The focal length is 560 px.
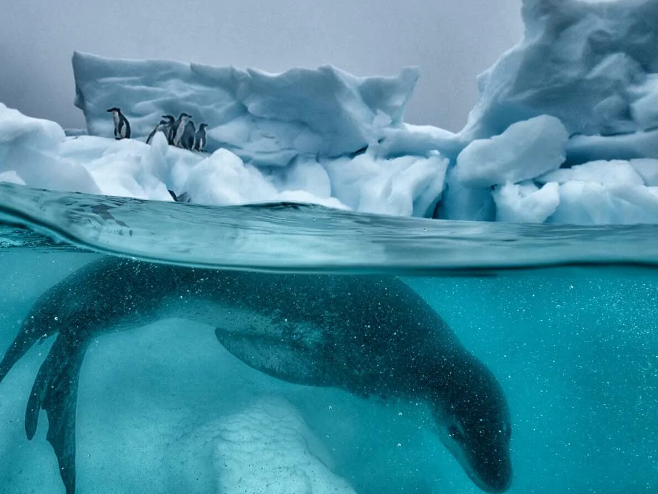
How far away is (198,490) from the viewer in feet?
11.3

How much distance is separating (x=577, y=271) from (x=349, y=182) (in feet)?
12.9

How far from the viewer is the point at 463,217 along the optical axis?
7.81m

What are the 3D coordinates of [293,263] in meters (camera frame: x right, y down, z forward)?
(-0.29, 0.12, 4.34)

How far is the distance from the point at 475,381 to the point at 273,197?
3736 mm

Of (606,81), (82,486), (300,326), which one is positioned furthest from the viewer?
(606,81)

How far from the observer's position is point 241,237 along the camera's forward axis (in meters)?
4.24

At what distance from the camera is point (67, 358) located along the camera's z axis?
401 centimetres

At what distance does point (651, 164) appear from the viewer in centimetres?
731

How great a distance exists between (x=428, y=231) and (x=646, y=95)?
4425 millimetres

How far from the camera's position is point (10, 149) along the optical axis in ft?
18.3

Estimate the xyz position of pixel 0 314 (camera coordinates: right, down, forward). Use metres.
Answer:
(-2.89, 0.59, 4.62)

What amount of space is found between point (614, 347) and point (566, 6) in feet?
15.8

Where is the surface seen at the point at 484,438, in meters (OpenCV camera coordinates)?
(1.02, 1.28, 3.89)

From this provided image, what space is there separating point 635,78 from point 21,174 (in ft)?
24.7

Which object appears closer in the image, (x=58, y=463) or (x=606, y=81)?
(x=58, y=463)

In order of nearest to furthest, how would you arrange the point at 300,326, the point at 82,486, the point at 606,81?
the point at 82,486 → the point at 300,326 → the point at 606,81

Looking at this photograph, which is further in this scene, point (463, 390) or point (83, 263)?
point (83, 263)

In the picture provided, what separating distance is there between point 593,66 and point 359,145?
10.1 feet

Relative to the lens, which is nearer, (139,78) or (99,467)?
(99,467)

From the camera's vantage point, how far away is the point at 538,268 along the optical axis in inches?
180

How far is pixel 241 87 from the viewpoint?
8328 millimetres

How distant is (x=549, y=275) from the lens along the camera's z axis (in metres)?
4.75
